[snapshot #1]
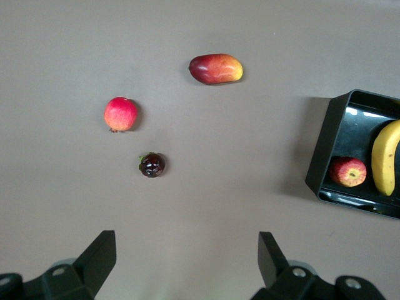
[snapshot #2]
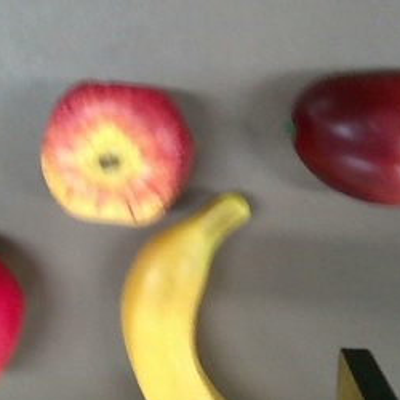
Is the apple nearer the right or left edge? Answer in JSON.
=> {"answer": "left"}
